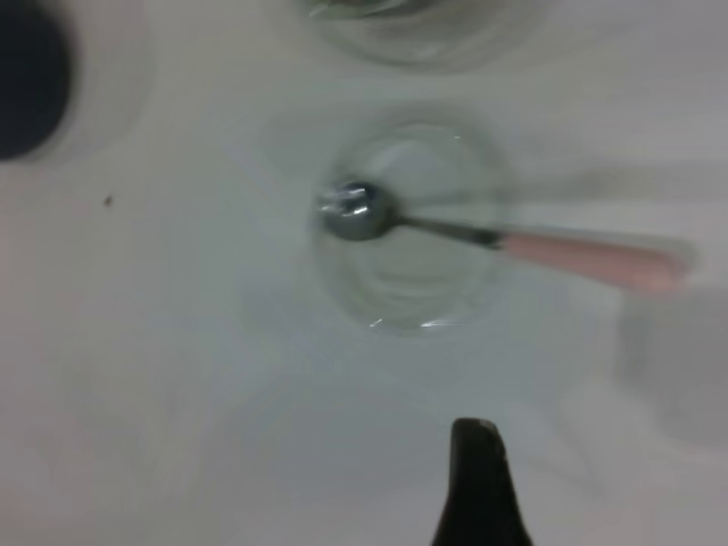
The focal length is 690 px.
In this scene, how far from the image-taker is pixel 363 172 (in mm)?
298

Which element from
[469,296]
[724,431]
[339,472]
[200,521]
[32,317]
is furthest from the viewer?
[32,317]

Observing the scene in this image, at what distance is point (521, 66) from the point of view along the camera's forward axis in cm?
26.7

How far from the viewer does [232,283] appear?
335mm

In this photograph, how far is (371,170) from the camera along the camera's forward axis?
0.972 feet

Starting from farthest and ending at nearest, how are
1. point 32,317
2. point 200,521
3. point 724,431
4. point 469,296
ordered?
point 32,317 → point 200,521 → point 469,296 → point 724,431

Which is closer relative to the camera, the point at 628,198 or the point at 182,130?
the point at 628,198

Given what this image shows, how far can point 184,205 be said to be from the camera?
344 millimetres

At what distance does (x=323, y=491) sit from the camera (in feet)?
1.054

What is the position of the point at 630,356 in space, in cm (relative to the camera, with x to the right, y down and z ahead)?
(10.0, 2.8, 25.6)

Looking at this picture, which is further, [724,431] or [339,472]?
[339,472]

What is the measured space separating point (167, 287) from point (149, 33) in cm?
12.6

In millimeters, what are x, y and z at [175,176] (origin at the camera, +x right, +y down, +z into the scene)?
(-91, -51, 345)

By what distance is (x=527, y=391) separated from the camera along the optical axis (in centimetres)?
27.4

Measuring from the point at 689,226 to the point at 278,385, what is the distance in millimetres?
188

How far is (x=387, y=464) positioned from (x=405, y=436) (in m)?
0.016

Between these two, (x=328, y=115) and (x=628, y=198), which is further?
(x=328, y=115)

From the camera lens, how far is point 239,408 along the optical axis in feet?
1.113

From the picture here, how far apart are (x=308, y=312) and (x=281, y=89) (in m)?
0.102

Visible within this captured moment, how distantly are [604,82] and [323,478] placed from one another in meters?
0.206

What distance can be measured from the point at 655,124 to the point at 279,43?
164mm

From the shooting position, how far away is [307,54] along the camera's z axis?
30.8 cm

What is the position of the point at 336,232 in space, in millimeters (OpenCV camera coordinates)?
(-9, -20, 297)
